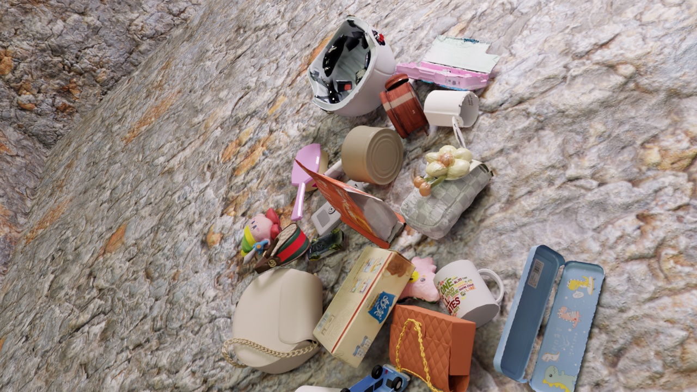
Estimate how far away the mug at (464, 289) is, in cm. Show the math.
Opposite edges: (434, 277), (500, 309)
True size across the view ≈ 12.1 cm
Size in pixels = √((500 - 434)² + (309 - 277)²) = 73 px
Focal length ≈ 500 px
Depth = focal length · true size / size in pixels = 500 · 12.1 / 73 = 82.9 cm
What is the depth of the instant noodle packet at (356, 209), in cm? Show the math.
Opposite edges: (294, 162), (397, 233)
True size across the view ≈ 25.2 cm
Size in pixels = √((397 - 294)² + (233 - 162)²) = 125 px
Depth = focal length · true size / size in pixels = 500 · 25.2 / 125 = 100.8 cm
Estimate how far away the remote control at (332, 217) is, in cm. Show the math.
Opposite edges: (315, 228), (363, 184)
True size across the view ≈ 15.2 cm
Size in pixels = √((363 - 315)² + (228 - 184)²) = 65 px
Depth = focal length · true size / size in pixels = 500 · 15.2 / 65 = 116.9 cm
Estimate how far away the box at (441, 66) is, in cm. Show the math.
Opposite edges: (397, 64), (487, 84)
True size across the view ≈ 21.1 cm
Size in pixels = √((487 - 397)² + (84 - 64)²) = 92 px
Depth = focal length · true size / size in pixels = 500 · 21.1 / 92 = 114.7 cm
